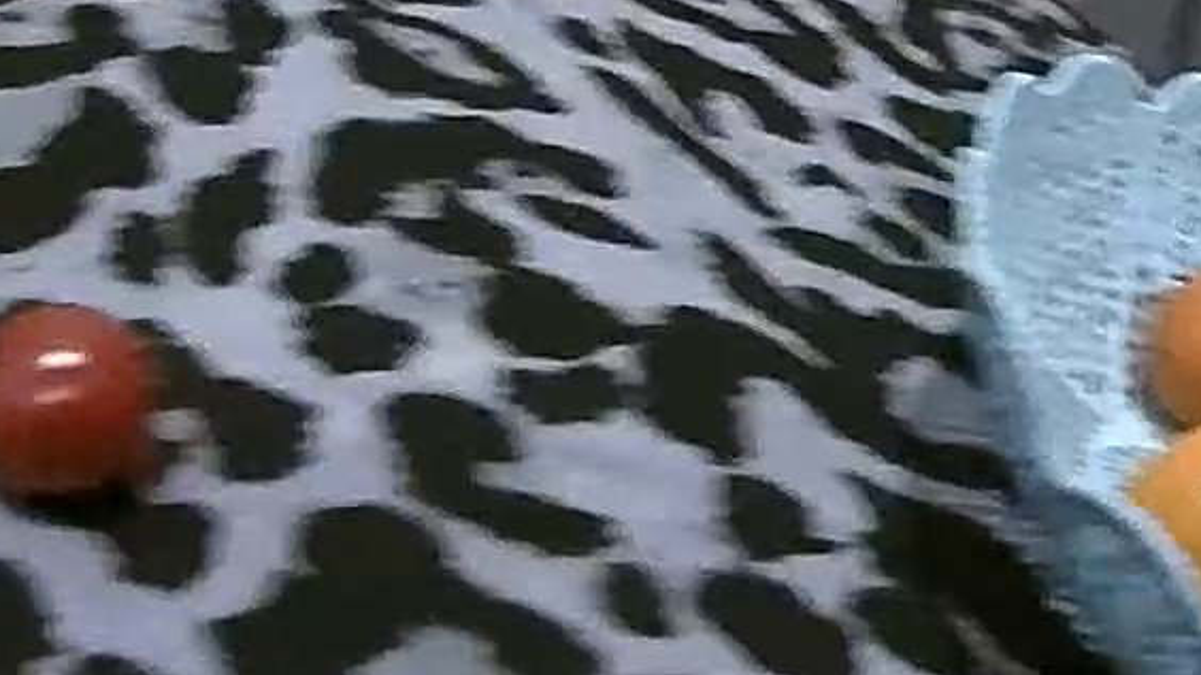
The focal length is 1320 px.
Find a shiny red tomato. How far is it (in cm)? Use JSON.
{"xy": [60, 386], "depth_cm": 18.0}
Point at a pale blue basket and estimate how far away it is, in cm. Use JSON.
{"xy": [1101, 184], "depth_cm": 27.8}
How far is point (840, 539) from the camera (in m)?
0.221
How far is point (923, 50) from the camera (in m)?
0.373
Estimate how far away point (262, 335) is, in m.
0.225
